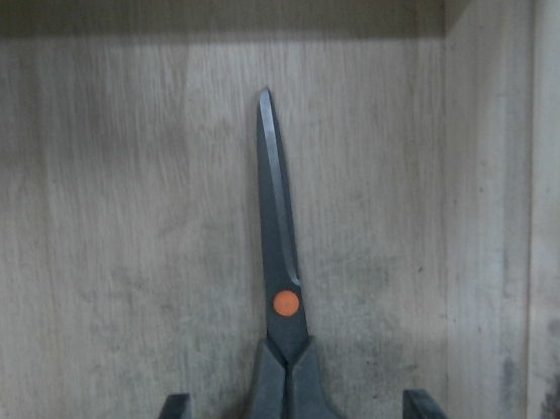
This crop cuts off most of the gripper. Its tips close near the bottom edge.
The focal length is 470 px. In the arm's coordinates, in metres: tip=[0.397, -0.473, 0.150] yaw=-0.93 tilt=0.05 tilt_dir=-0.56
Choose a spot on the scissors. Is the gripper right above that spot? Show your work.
Scissors: at (289, 409)
Spot straight below the gripper: (289, 386)
Gap right in the image ≈ -0.001 m
Gap up in the image ≈ -0.009 m
Image right, in the arm's axes = (cos(yaw), sin(yaw)) = (cos(-0.93), sin(-0.93)) = (0.598, -0.802)
Image up, in the arm's axes = (-sin(yaw), cos(yaw)) = (0.802, 0.598)
Move = gap right × image right + gap up × image up = -0.001 × (0.598, -0.802) + (-0.009) × (0.802, 0.598) = (-0.008, -0.005) m
Target = tip + move = (0.397, -0.473) + (-0.008, -0.005) = (0.389, -0.478) m
Length of the move = √((-0.008)² + (-0.005)²) = 0.009 m
Lined up (within 0.02 m)? 0.009 < 0.02, so yes
